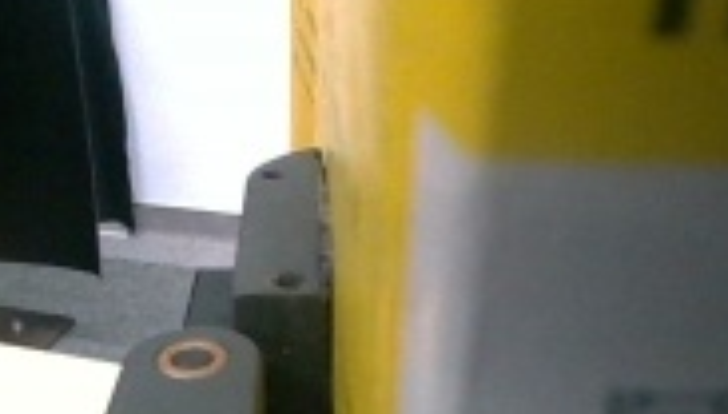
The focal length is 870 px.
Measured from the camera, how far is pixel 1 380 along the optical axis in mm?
542

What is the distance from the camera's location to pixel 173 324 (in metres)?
1.78

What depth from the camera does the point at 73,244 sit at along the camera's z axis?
62.32 inches

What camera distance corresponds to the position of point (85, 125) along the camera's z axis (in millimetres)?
1483

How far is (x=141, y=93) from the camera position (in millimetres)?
2015

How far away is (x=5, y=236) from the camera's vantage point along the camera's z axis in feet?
5.25

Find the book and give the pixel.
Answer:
[670, 189]

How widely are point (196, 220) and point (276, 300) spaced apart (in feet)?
6.79

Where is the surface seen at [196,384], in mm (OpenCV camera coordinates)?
(-14, 15, 73)

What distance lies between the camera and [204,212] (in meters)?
2.10

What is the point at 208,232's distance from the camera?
6.929 feet

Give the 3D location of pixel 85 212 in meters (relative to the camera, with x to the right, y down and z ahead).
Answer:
(-0.508, 0.010, 1.553)
